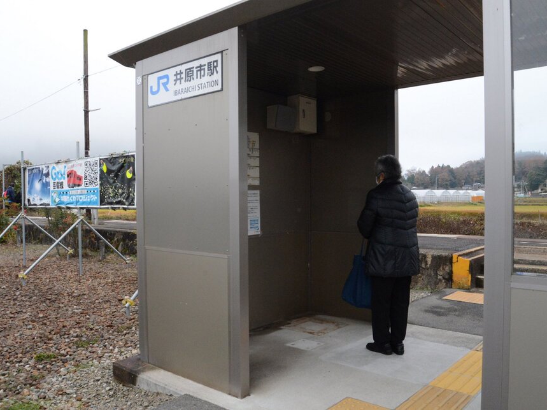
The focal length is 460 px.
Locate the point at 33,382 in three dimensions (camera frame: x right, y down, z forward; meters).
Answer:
(-2.12, 1.57, 4.05)

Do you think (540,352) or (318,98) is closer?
(540,352)

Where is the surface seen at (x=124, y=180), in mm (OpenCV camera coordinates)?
(-2713, -446, 8353)

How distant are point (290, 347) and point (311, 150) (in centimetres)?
235

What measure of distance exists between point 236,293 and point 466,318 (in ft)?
11.0

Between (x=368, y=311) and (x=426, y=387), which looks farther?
(x=368, y=311)

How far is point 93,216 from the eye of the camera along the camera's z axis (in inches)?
562

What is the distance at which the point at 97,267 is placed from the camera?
9547 millimetres

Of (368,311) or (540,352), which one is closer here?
(540,352)

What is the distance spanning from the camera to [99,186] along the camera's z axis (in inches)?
345

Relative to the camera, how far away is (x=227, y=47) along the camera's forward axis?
322 cm

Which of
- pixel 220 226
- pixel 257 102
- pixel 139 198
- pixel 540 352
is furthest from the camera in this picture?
pixel 257 102

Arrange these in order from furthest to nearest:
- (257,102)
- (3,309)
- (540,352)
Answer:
1. (3,309)
2. (257,102)
3. (540,352)

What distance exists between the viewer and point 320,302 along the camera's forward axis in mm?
5475

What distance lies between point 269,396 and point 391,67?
3039 millimetres

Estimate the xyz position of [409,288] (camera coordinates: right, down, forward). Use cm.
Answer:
(117, 72, 401)

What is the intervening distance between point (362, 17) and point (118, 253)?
7.55 metres

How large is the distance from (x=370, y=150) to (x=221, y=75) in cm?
230

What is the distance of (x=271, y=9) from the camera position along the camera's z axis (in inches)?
116

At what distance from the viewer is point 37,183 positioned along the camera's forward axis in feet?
33.5

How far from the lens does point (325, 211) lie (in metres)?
5.39

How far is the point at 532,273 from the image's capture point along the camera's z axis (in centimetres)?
214

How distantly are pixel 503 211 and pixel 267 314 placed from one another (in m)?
3.35
